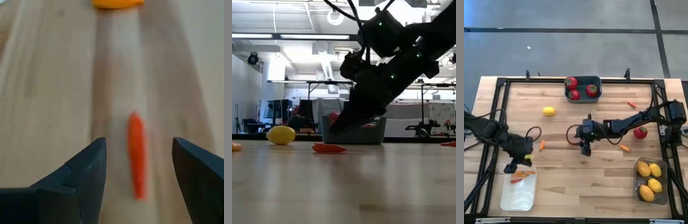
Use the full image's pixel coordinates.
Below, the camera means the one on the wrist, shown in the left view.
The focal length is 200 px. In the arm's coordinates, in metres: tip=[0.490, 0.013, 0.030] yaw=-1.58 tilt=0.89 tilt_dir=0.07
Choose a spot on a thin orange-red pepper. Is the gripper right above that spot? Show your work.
Thin orange-red pepper: at (136, 155)
Spot straight below the gripper: (143, 159)
Gap right in the picture ≈ -0.004 m
Gap up in the picture ≈ 0.003 m
Picture right, in the arm's axes = (cos(yaw), sin(yaw)) = (cos(-1.58), sin(-1.58)) = (-0.009, -1.000)
Picture up, in the arm's axes = (-sin(yaw), cos(yaw)) = (1.000, -0.009)
Move = gap right * picture right + gap up * picture up = -0.004 * (-0.009, -1.000) + 0.003 * (1.000, -0.009) = (0.003, 0.004) m
Target = tip + move = (0.490, 0.013) + (0.003, 0.004) = (0.493, 0.017) m
Length of the move = sqrt(0.003^2 + 0.004^2) = 0.005 m
Lined up (within 0.02 m)? 0.005 < 0.02, so yes
